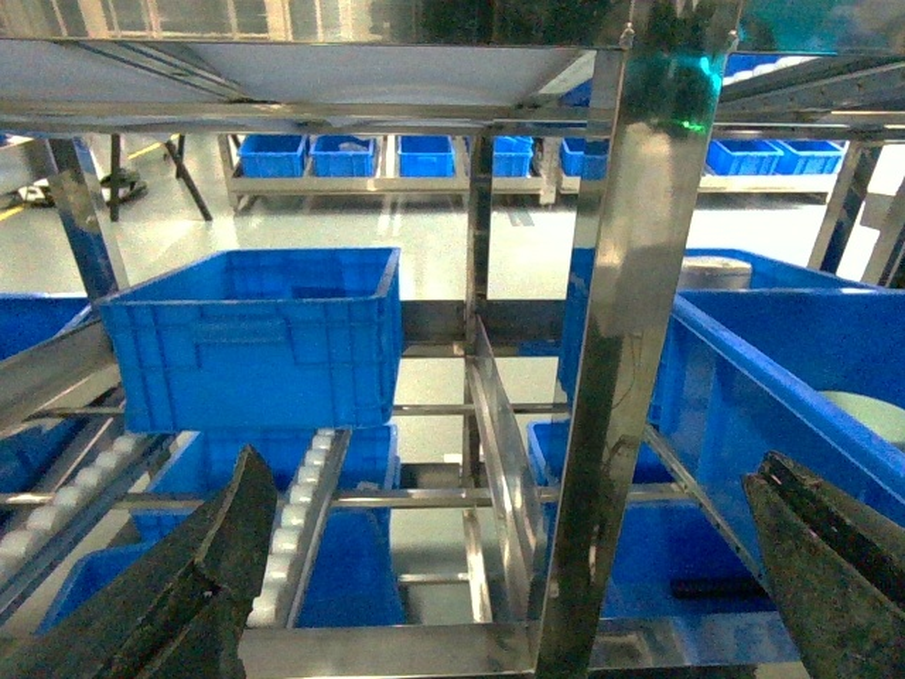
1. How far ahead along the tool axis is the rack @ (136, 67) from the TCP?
24.0 centimeters more.
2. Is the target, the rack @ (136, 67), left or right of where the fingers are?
Pretty sure it's left.
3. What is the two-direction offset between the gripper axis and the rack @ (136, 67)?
It's 17.3 centimeters to the left and 4.8 centimeters up.
